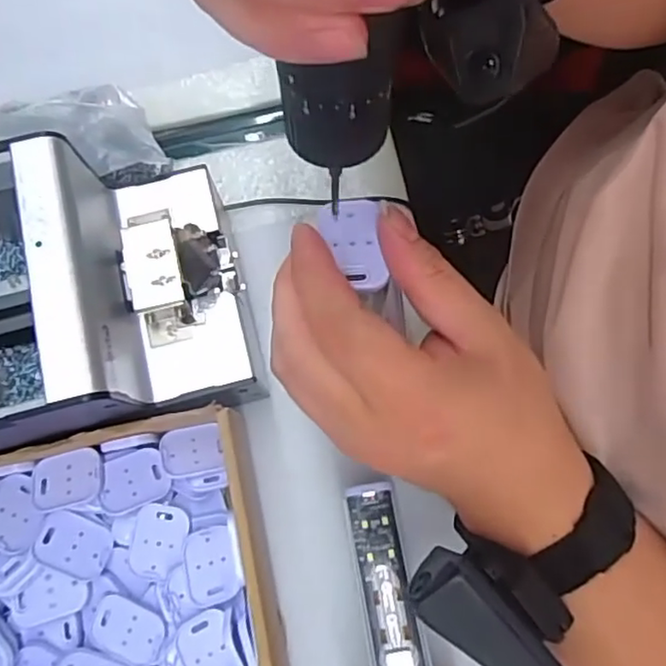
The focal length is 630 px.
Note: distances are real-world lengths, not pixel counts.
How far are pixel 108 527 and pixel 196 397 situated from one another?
0.103 metres

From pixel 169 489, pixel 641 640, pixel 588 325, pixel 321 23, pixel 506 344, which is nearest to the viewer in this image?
pixel 321 23

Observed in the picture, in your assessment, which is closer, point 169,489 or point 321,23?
point 321,23

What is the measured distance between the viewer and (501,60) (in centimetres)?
18.5

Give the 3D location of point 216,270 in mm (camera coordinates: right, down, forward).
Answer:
(-63, -34, 339)

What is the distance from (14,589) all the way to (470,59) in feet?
1.105

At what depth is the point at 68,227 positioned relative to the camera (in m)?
0.271

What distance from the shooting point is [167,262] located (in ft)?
1.015

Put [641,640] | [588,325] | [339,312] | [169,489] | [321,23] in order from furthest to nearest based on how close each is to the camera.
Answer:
[169,489]
[588,325]
[641,640]
[339,312]
[321,23]

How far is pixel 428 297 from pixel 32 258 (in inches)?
6.58

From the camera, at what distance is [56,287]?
0.264 meters

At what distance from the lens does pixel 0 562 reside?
340 millimetres

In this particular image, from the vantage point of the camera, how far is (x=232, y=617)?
0.341 meters

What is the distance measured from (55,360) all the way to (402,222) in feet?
0.497

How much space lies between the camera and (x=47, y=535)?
1.137ft

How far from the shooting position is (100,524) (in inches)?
14.14

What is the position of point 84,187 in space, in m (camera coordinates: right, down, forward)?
(-0.135, -0.079, 0.335)

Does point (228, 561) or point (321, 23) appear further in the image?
point (228, 561)

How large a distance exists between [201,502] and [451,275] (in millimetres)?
205

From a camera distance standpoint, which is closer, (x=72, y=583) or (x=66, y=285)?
(x=66, y=285)

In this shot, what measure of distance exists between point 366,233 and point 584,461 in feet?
0.437

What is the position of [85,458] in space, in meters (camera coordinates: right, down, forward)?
(-0.136, 0.068, 0.348)

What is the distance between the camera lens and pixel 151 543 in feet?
1.154
